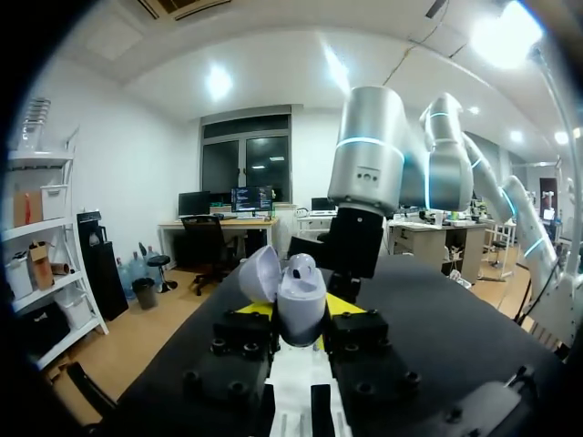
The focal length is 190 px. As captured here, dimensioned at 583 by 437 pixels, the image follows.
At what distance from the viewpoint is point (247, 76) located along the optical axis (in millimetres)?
1727

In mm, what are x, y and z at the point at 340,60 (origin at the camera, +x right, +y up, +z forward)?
(433, 1755, 1483)

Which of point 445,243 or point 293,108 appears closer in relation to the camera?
point 445,243

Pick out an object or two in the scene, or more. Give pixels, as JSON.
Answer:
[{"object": "case", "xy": [301, 296]}, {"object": "lid", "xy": [259, 274]}]

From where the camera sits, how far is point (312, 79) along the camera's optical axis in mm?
1908

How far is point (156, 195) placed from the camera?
2.116m

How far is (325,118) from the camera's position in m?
2.676

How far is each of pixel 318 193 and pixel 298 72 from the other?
69.04 inches

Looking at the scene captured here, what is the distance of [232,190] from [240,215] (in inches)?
13.78

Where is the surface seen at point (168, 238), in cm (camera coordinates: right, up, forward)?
(-198.7, -23.0, 238.6)

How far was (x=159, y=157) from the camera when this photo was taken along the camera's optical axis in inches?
83.03

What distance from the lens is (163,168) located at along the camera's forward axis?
222.0cm

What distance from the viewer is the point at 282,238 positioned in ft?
9.180

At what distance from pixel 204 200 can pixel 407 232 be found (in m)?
2.545

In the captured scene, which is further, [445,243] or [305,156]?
[305,156]

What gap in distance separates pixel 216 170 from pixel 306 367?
3342 millimetres

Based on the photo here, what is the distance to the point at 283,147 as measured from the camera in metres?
2.892

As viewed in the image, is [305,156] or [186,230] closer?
[186,230]
